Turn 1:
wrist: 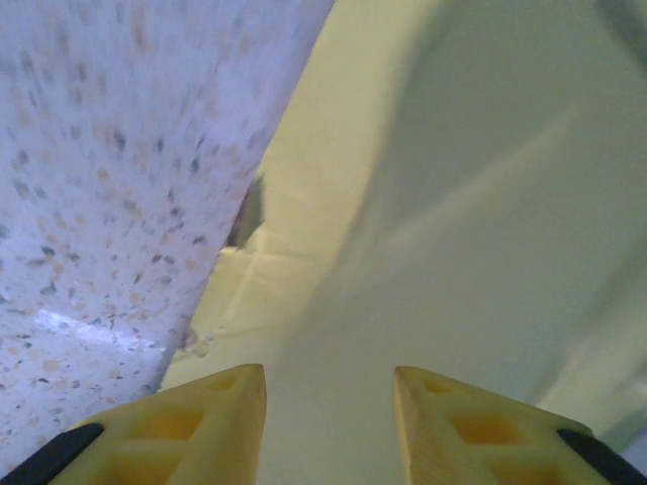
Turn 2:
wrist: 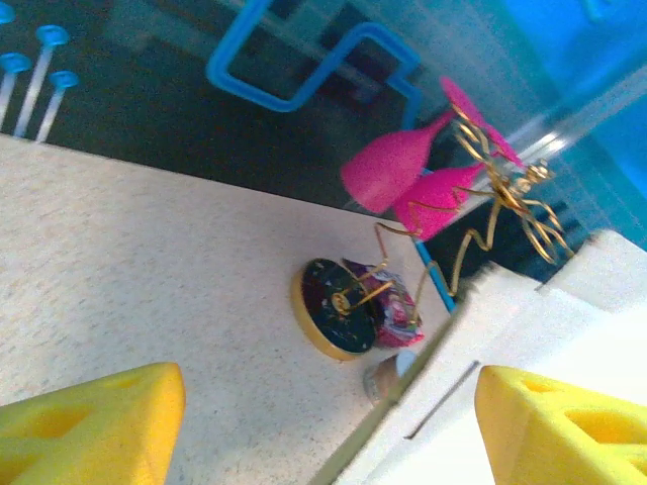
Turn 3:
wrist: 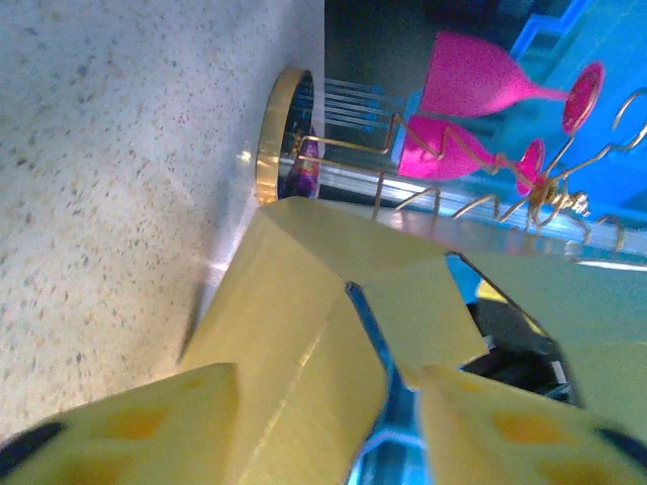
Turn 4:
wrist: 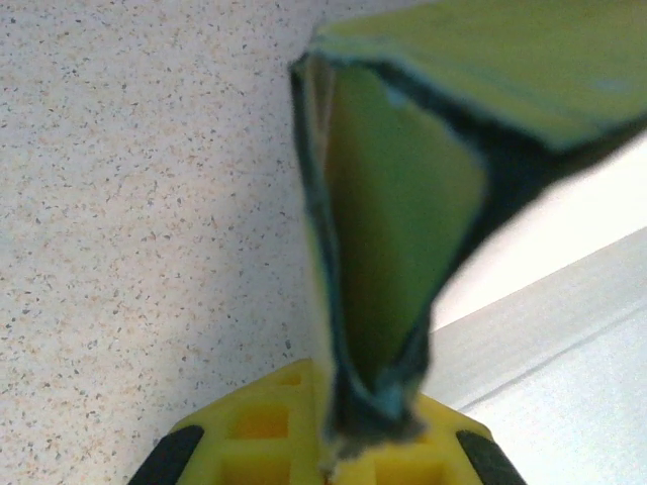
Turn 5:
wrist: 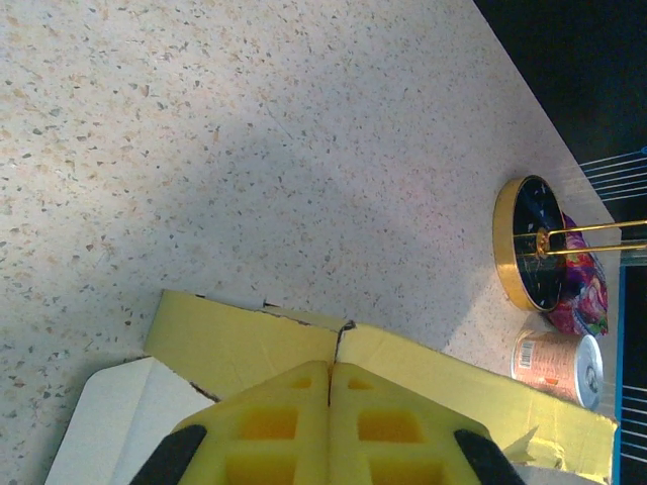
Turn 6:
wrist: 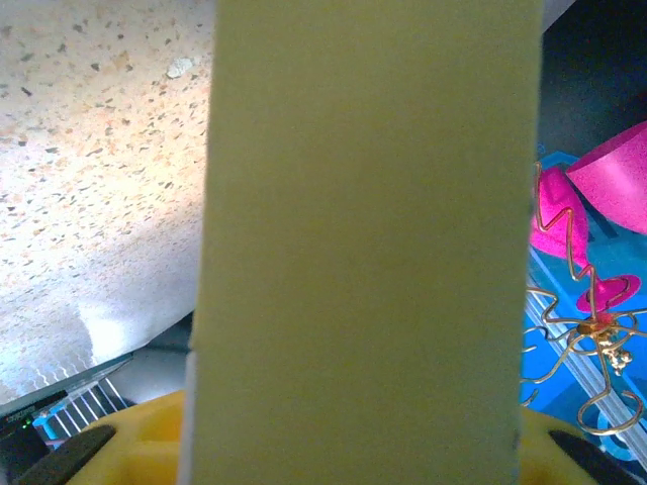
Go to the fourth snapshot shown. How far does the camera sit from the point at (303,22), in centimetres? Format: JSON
{"value_cm": 30.6}
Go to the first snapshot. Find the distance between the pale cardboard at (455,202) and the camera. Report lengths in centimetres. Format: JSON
{"value_cm": 13.1}
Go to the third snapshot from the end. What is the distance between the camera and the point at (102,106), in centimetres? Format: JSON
{"value_cm": 27.5}
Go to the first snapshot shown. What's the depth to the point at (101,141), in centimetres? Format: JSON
{"value_cm": 8.6}
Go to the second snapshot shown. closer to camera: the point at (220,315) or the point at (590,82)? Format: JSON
{"value": "point at (220,315)"}
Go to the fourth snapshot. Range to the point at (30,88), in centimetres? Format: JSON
{"value_cm": 27.4}
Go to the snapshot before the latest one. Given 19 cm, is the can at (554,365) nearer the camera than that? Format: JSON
{"value": false}
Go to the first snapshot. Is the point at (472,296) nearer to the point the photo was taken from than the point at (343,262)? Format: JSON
{"value": false}
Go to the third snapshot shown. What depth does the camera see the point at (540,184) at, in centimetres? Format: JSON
{"value_cm": 41.1}
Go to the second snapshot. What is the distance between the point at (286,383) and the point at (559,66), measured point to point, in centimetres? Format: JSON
{"value_cm": 63.8}
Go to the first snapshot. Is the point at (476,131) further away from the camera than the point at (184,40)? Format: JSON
{"value": true}
